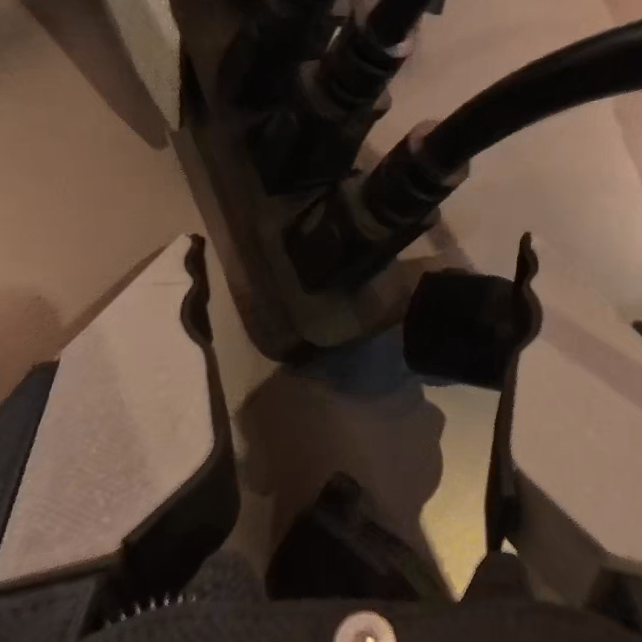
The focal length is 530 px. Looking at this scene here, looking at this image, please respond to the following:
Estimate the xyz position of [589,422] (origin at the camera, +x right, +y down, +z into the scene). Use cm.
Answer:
(4.0, 1.5, 7.7)

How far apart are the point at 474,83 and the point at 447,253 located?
0.247ft

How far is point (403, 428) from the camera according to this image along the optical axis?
0.163 m

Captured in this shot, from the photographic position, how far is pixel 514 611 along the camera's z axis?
0.053 meters

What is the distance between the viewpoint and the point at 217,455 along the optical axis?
0.075m

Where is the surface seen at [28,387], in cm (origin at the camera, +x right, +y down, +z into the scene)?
(-4.5, 1.0, 8.8)

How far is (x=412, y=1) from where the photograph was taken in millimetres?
89

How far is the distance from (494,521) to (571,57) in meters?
0.067

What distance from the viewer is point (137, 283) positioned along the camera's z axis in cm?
11.1

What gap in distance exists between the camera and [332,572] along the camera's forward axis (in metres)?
0.148

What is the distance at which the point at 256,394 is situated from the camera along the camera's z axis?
0.162m

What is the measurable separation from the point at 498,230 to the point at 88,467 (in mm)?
153

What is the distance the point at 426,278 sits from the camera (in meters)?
0.147

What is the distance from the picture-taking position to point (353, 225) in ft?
0.365

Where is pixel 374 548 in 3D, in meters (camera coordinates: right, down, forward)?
(0.015, 0.061, 0.148)
